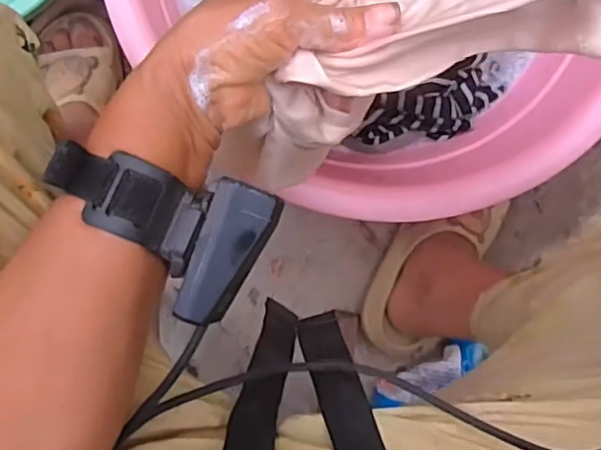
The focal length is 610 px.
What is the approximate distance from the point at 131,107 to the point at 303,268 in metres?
0.455

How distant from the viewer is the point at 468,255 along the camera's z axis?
2.114 ft

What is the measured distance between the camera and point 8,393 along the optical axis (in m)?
0.252

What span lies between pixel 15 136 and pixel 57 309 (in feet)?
0.270

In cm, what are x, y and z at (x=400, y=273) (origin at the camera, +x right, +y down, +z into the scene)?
(10.4, 4.5, 68.3)

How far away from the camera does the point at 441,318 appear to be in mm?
624

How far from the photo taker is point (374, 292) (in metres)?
0.699

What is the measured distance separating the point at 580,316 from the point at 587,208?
38.3 centimetres

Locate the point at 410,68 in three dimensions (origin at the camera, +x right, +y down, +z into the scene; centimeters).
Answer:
(5.4, -7.9, 29.9)

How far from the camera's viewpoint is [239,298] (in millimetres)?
716

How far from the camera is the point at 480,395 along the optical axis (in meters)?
0.394

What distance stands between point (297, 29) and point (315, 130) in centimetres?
6.9

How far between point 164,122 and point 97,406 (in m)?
0.127

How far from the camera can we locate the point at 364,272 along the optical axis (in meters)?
0.718

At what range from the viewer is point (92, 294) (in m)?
0.269

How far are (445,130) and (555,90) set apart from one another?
10.6 centimetres

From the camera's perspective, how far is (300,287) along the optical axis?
72.3 centimetres

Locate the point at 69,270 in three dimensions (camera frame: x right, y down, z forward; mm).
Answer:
(-100, 18, 267)
